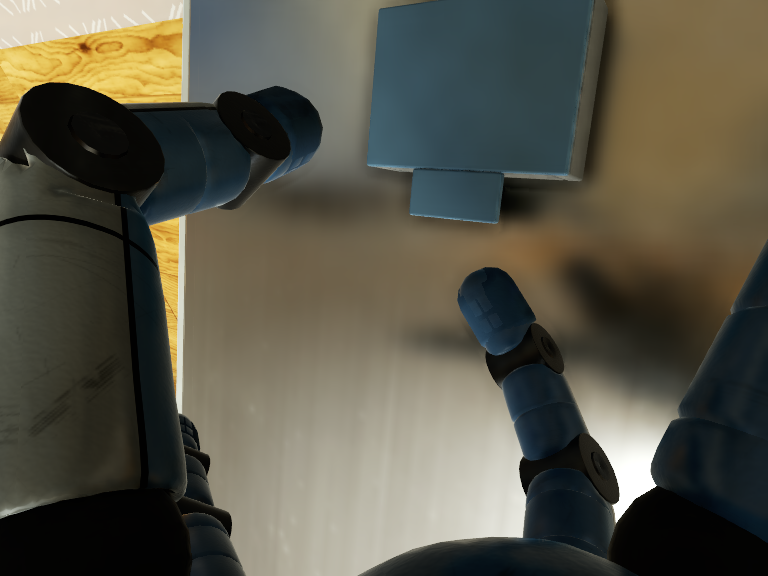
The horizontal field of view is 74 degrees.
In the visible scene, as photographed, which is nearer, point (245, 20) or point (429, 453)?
point (429, 453)

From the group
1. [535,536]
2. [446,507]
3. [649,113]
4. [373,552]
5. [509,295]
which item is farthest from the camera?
[373,552]

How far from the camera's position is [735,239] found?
165 mm

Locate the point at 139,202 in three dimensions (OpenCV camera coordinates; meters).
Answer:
(-0.033, -0.012, 0.069)

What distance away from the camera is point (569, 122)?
0.164 metres

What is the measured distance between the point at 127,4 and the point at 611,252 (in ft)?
2.517

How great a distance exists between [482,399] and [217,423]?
179 mm

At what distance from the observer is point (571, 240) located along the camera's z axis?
7.58 inches

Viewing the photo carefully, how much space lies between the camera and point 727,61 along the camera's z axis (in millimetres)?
162

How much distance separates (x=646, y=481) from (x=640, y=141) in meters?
0.123

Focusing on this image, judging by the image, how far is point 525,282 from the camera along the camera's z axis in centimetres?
20.4

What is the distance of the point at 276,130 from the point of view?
0.099m

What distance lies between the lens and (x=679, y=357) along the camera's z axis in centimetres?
17.7

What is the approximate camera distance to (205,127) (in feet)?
0.270

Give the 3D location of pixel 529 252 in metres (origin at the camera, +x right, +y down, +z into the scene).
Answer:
(0.058, -0.014, 0.202)

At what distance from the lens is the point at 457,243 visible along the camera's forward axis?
0.714 ft

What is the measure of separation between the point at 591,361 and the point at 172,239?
38.28 inches

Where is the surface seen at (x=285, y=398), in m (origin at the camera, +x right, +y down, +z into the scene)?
(-0.055, 0.062, 0.282)

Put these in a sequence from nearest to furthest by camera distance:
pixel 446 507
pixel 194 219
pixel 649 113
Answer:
pixel 649 113
pixel 446 507
pixel 194 219

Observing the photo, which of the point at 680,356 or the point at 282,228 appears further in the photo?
the point at 282,228

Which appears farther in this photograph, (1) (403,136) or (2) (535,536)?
(1) (403,136)

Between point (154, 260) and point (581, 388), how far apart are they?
175 millimetres

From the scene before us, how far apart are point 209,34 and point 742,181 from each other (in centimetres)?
26.9
